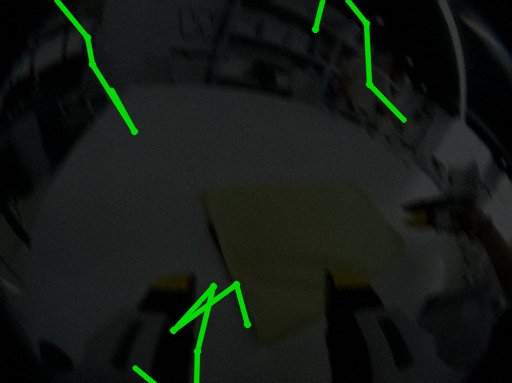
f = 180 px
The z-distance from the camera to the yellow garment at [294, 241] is 0.235m.
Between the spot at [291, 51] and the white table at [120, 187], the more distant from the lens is the spot at [291, 51].
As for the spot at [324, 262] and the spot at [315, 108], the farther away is the spot at [315, 108].
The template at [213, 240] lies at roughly 0.210m from the camera.
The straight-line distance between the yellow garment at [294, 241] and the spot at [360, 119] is 1.472m.
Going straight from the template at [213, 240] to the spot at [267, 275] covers 0.078m.
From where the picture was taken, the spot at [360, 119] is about 1.235m away.
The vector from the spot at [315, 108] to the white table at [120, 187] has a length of 1.232m.
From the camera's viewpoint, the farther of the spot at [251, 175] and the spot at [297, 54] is the spot at [297, 54].
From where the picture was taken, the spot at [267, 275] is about 0.190m away.
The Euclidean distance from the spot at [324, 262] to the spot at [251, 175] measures 0.194m.
